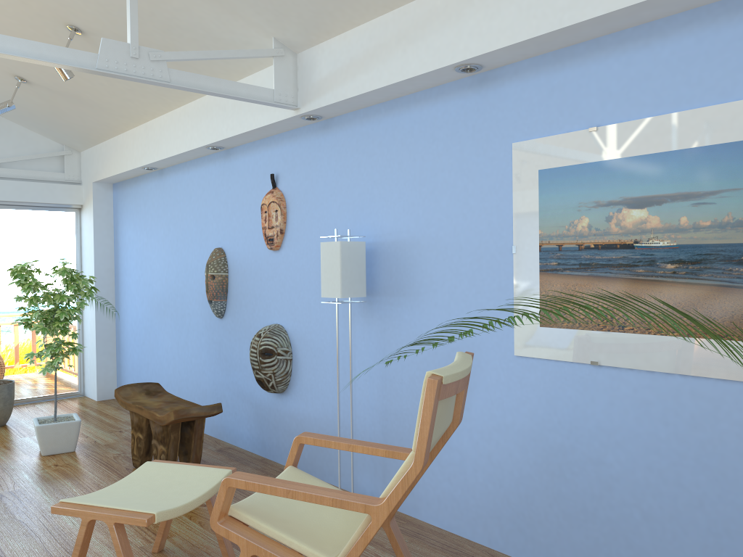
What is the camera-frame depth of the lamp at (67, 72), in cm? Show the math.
Edge pixels: (72, 25), (62, 80)
Actual span across the view: about 36.2 cm
Span in pixels = sqrt((72 - 62)^2 + (80 - 25)^2) = 56 px
Focal length: about 640 px
Distance from the camera = focal length * actual span / span in pixels = 640 * 36.2 / 56 = 413.7 cm
